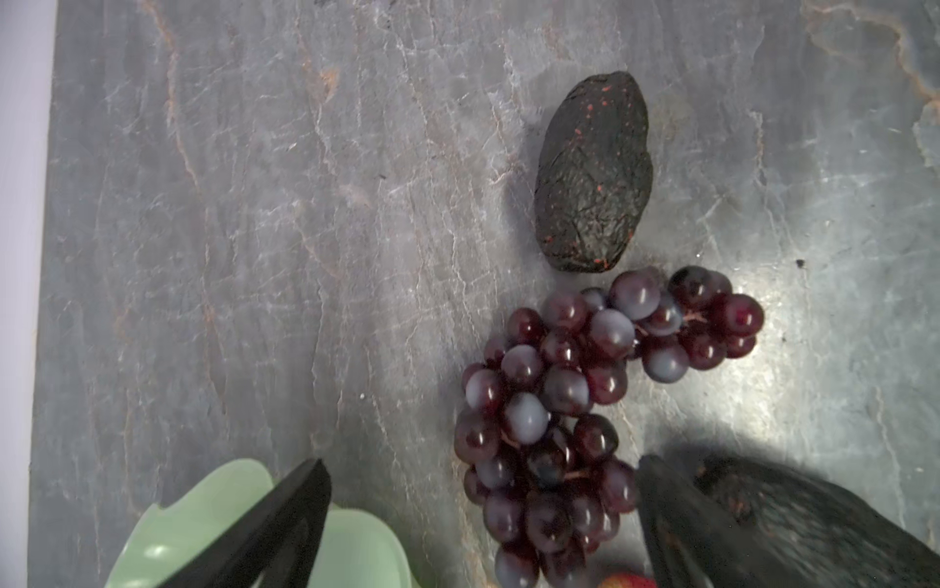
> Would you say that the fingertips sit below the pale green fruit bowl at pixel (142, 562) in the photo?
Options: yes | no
no
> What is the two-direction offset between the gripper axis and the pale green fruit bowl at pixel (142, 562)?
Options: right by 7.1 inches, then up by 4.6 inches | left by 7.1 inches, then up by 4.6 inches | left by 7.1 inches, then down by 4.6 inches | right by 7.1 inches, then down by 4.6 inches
left by 7.1 inches, then down by 4.6 inches
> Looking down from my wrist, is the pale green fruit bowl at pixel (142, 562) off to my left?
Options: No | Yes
Yes
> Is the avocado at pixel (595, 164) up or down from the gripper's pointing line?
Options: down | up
up
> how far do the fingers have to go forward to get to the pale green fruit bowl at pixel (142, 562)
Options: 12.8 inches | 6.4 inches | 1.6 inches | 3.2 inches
1.6 inches
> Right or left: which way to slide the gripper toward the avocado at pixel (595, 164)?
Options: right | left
right
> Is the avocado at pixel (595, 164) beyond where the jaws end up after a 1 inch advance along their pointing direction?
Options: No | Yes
Yes
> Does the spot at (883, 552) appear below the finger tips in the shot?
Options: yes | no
yes
